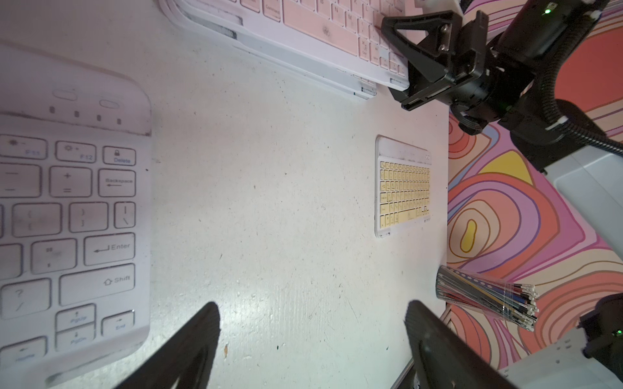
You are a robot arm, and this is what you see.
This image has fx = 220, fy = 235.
- Which of the surface at <121, 70> or the surface at <306, 116> is the shorter distance from the camera?
= surface at <121, 70>
- How far back from the lens is the surface at <254, 178>, in centimetres?
= 18.8
- What's the z-distance of the surface at <516, 40> from the camera, in centimetres?
= 23.1
- How far away from the viewer does the surface at <563, 355> sit, in centimetres?
= 28.4
- Can you tell how far the surface at <540, 107> is from the camera, in centimetres?
= 23.7
- In three-dimensional space, how far apart are the surface at <291, 185> and the surface at <516, 40>, in centimetres?
= 27.9
